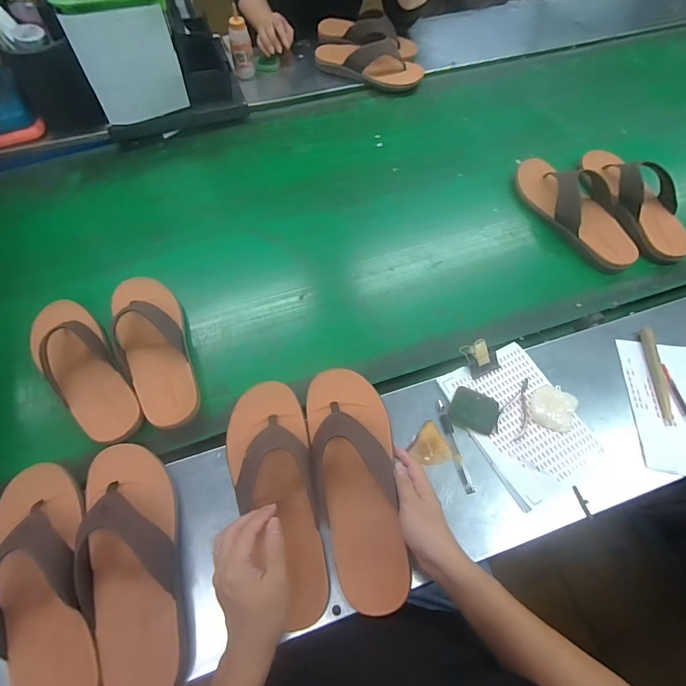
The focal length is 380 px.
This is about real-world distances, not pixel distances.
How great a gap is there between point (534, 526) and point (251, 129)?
0.94m

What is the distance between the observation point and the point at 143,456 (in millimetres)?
487

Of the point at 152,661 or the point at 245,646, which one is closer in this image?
the point at 245,646

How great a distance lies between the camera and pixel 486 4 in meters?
1.29

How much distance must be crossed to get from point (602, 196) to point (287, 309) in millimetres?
636

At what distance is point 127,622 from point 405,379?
47.1cm

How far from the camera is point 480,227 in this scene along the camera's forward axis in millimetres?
778

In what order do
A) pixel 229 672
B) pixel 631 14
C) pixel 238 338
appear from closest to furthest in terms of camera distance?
pixel 229 672
pixel 238 338
pixel 631 14

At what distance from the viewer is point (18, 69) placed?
75.9 centimetres

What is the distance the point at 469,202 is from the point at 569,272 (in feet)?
0.79

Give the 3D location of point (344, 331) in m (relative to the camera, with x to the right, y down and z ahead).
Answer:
(0.002, -0.018, 0.653)

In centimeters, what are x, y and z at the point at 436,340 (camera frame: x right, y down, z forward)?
(15.6, -0.2, 64.6)

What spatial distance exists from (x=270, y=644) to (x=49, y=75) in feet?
3.53

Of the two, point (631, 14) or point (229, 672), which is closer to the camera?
point (229, 672)

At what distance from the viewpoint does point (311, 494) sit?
45.1 cm

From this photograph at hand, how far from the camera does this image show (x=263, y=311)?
0.66 m

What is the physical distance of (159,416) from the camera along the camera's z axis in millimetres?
541

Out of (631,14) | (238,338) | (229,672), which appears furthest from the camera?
(631,14)

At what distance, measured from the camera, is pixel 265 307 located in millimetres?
665

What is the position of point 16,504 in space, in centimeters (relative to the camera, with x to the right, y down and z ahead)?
(-40.6, 20.2, 44.7)

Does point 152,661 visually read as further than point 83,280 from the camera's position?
No

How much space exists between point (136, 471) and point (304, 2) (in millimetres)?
1268

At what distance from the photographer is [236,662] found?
31.6 centimetres
